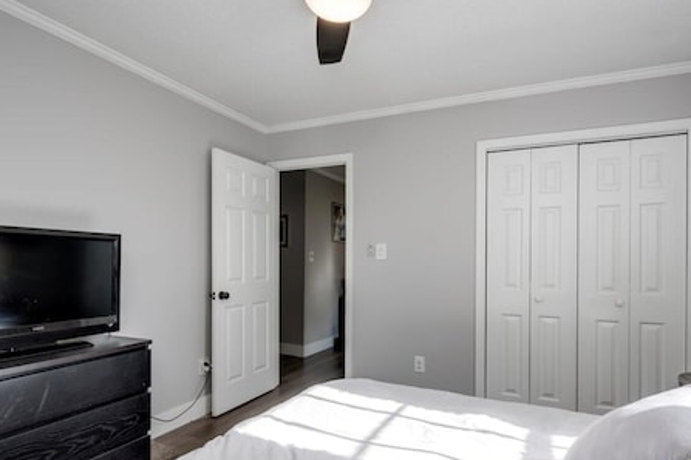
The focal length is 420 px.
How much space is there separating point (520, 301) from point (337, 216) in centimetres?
346

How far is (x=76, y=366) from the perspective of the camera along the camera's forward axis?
1.90 metres

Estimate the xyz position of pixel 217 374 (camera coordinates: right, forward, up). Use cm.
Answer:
(-96, 315, -109)

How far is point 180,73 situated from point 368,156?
4.90 ft

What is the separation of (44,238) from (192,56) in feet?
4.48

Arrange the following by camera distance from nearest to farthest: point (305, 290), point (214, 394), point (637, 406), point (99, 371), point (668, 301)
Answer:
point (637, 406) < point (99, 371) < point (668, 301) < point (214, 394) < point (305, 290)

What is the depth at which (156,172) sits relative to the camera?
9.71ft

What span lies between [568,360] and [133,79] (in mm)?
3452

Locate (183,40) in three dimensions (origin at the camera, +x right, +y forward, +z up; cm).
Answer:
(-91, 252, 106)

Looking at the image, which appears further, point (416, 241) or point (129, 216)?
point (416, 241)

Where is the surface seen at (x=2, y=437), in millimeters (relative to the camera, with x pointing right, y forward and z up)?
(-1324, 1644, -809)

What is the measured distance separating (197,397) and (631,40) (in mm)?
3659

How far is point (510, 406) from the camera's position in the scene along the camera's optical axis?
1631mm

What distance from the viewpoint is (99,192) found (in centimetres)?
259

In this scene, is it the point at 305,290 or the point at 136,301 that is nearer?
the point at 136,301

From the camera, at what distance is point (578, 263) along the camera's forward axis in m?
2.86

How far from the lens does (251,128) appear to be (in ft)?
12.7

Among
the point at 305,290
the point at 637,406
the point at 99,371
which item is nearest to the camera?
the point at 637,406

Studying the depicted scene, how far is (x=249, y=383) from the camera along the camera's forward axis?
3482 mm

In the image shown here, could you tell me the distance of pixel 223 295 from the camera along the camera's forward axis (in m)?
3.24

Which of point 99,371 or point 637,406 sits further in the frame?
point 99,371

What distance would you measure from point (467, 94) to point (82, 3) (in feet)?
7.87

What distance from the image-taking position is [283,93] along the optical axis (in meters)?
3.24
